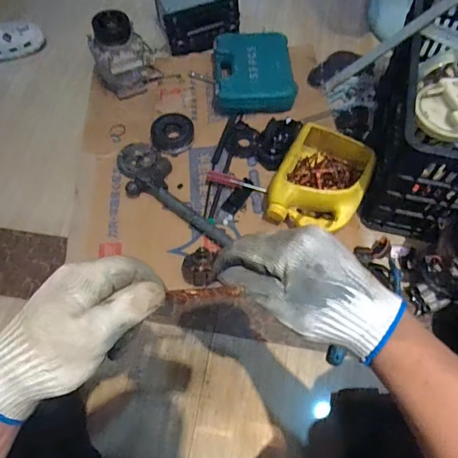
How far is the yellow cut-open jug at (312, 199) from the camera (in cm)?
84.8
